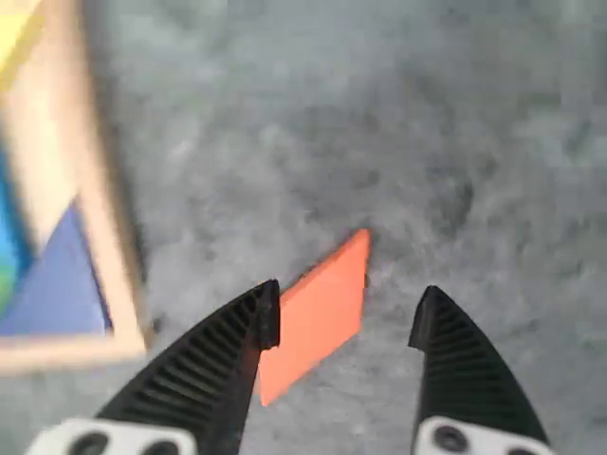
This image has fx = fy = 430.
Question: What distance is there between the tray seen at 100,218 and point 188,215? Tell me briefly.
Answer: The distance from the tray seen at 100,218 to point 188,215 is 3.0 cm.

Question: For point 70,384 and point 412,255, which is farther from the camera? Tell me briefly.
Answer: Of point 70,384 and point 412,255, the more distant from the viewpoint is point 70,384.

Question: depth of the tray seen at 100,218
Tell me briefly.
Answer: From where the picture was taken, the tray seen at 100,218 is about 15.0 cm away.

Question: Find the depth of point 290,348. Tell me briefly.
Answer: The z-distance from the camera to point 290,348 is 15.6 cm.

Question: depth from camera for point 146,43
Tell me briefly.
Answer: Point 146,43 has a depth from the camera of 13.4 cm.

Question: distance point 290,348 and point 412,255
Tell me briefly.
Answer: A string stretched from point 290,348 to point 412,255 would measure 5.5 cm.

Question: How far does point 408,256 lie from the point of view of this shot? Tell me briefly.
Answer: The distance between the lens and point 408,256 is 14.9 cm.

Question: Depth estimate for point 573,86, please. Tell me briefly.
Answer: Measured from the camera, point 573,86 is 12.8 cm away.

